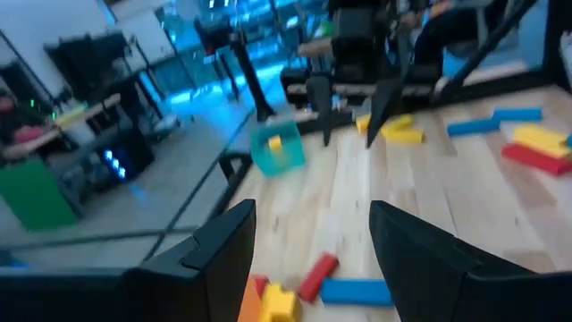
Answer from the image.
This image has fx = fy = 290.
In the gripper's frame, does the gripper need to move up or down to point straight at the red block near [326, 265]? down
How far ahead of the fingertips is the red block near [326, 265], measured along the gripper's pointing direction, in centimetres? 25.2 cm
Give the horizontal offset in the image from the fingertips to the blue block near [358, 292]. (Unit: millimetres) 80 mm right
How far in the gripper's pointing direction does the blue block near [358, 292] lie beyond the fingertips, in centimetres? 19.7 cm
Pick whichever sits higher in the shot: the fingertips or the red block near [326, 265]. the fingertips
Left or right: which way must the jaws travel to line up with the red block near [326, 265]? right
